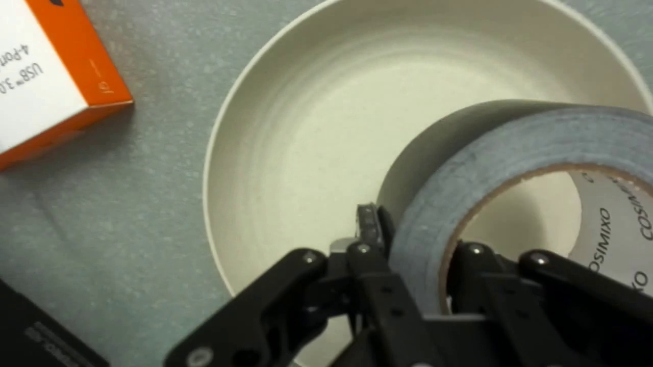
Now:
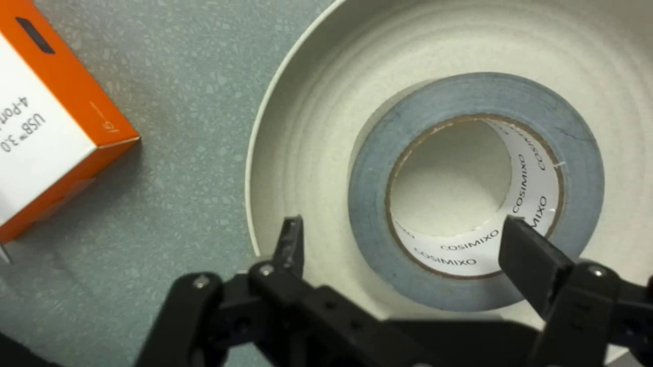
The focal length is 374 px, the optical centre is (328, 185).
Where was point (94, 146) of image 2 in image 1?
[85, 104]
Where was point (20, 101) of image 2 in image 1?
[22, 48]
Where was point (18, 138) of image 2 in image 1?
[15, 83]
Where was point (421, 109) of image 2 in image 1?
moved
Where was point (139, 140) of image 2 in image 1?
[132, 104]
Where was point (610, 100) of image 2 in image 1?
hidden
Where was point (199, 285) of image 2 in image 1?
on the gripper
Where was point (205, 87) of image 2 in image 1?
[204, 66]
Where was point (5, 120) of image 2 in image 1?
[5, 63]
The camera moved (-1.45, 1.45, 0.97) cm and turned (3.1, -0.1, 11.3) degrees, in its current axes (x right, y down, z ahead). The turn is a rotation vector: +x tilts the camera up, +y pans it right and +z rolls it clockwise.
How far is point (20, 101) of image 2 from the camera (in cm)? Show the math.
In image 1: (22, 48)
Lens distortion: small
With the camera's turn undone = (22, 48) rotated by (-3.1, 0.1, -11.3) degrees = (9, 132)
Shift in y = 132 - 101 = 31 px
Pixels from centre = 132 - 185 = -53 px
Depth = (focal length × move down - pixels from centre × move ahead) / shift = (374 × 1.45 - (-53) × 0.97) / 31 = (542.3 - (-51.41)) / 31 = 593.71 / 31 = 19.2 cm
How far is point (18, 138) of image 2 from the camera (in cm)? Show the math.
In image 1: (15, 83)
Lens distortion: small
With the camera's turn undone = (15, 83) rotated by (-3.1, 0.1, -11.3) degrees = (7, 167)
Shift in y = 167 - 138 = 29 px
Pixels from centre = 167 - 185 = -18 px
Depth = (focal length × move down - pixels from centre × move ahead) / shift = (374 × 1.45 - (-18) × 0.97) / 29 = (542.3 - (-17.46)) / 29 = 559.76 / 29 = 19.3 cm
